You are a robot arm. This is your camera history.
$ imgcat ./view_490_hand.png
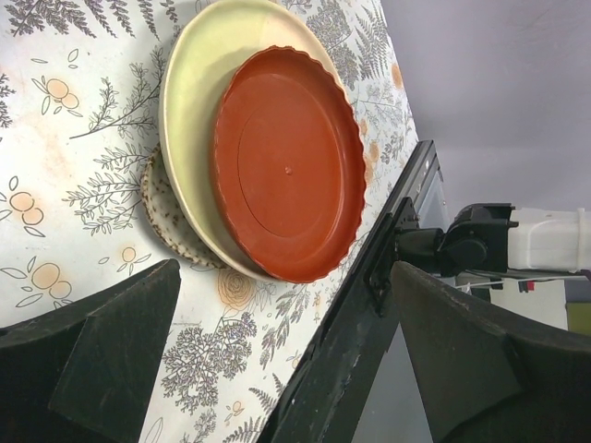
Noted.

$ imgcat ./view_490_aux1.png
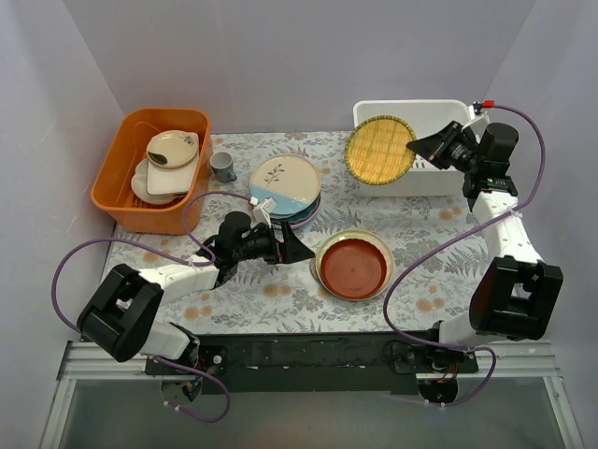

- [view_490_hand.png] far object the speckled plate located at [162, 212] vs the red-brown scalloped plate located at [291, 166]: red-brown scalloped plate
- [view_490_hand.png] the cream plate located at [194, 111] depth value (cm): 22
